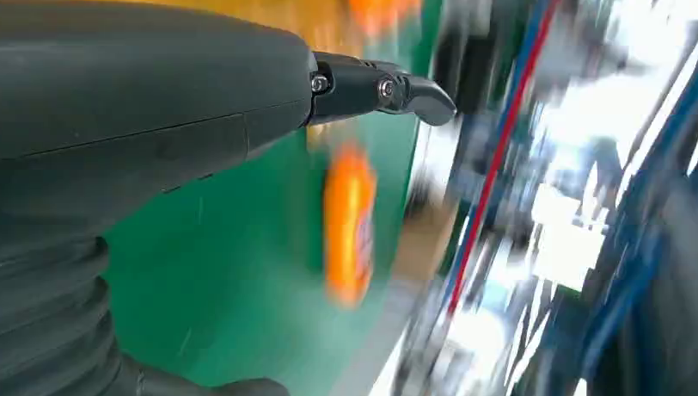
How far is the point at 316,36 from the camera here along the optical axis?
0.40m

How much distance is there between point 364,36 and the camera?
1.623 ft

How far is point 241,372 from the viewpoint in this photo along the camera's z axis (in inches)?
20.22

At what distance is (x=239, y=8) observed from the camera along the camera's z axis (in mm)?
289
